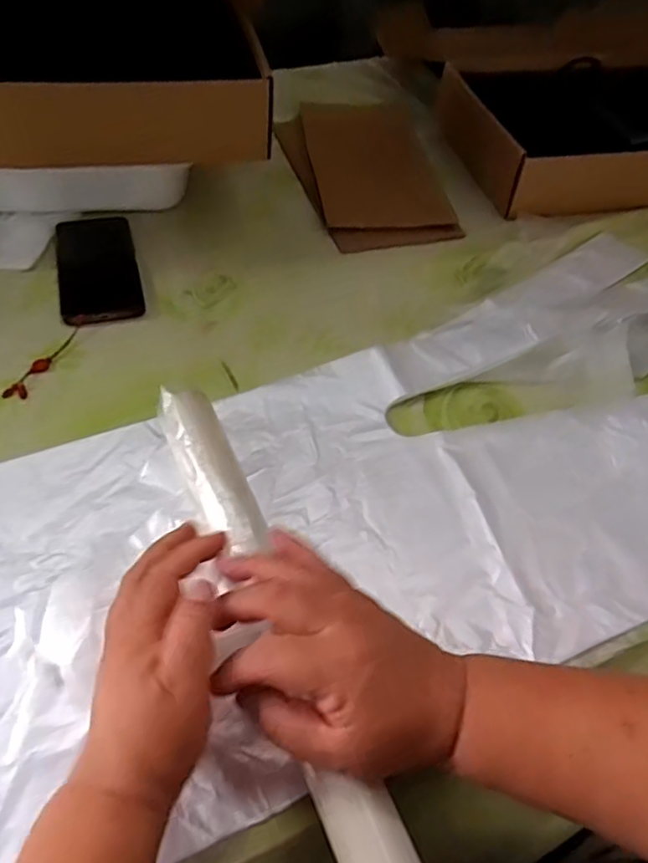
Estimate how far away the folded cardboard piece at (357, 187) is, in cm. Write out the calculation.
Edge pixels: (274, 124), (463, 237)
Real span across the line of sight: about 27.3 cm
Apparent span = sqrt((463 - 274)^2 + (237 - 124)^2) = 220 px
Focal length: about 640 px
Depth = focal length * real span / apparent span = 640 * 27.3 / 220 = 79.4 cm
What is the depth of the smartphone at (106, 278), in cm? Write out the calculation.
Edge pixels: (98, 217), (98, 324)
Real span across the line of sight: about 10.9 cm
Apparent span = 324 - 217 = 107 px
Depth = focal length * real span / apparent span = 640 * 10.9 / 107 = 65.2 cm
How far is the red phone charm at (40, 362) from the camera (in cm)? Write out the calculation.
Edge pixels: (4, 399), (79, 328)
Real span across the line of sight: about 9.3 cm
Apparent span = sqrt((79 - 4)^2 + (399 - 328)^2) = 103 px
Depth = focal length * real span / apparent span = 640 * 9.3 / 103 = 57.8 cm
